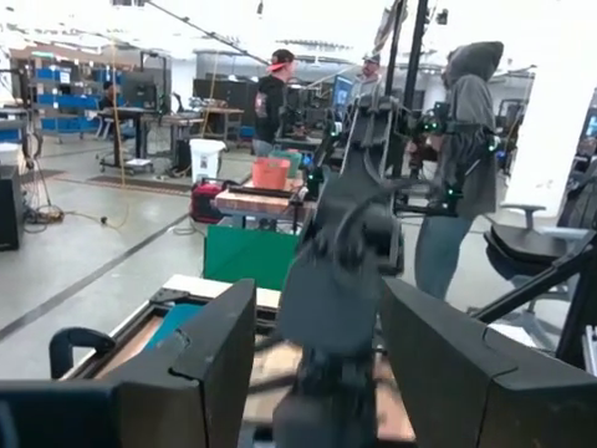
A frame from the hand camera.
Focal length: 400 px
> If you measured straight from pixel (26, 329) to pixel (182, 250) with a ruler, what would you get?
It comes to 142.2cm.
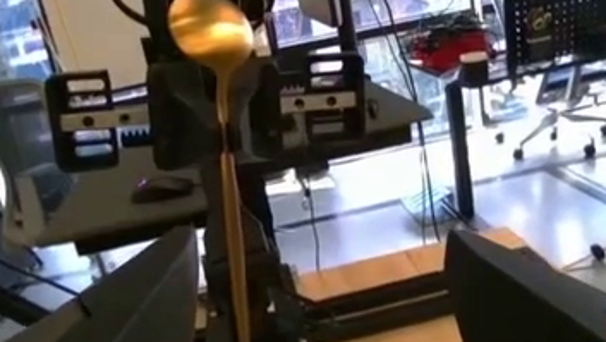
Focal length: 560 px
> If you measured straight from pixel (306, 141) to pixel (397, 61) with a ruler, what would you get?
It comes to 278.7cm.
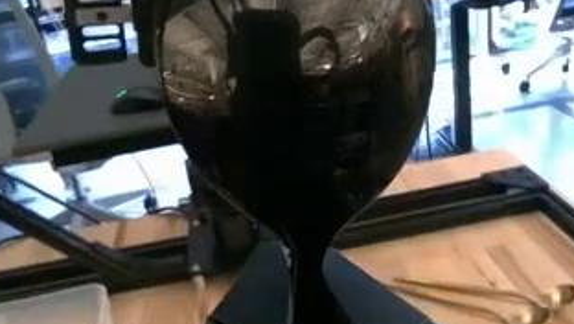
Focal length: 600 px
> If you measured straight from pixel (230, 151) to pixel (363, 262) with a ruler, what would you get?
It comes to 61.6cm.
